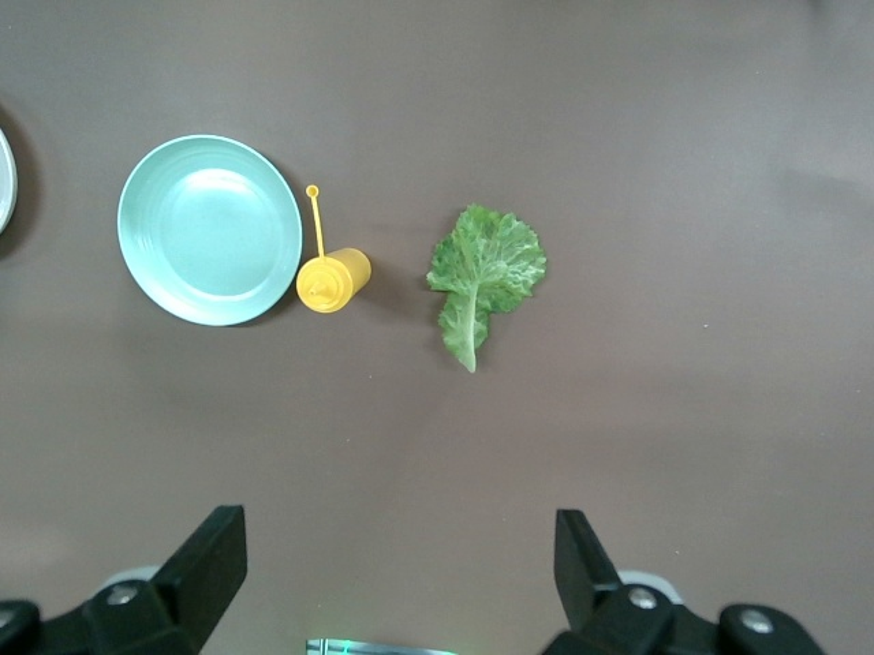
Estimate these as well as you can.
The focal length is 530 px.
The mint-green plate seen at [210, 235] is roughly 20 centimetres across.
The camera sees the green lettuce leaf at a depth of 56 centimetres.
A string stretched from the green lettuce leaf seen at [489, 262] to the mint-green plate seen at [210, 235] would measure 31 centimetres.
The scene depth at the mint-green plate seen at [210, 235] is 58 centimetres.
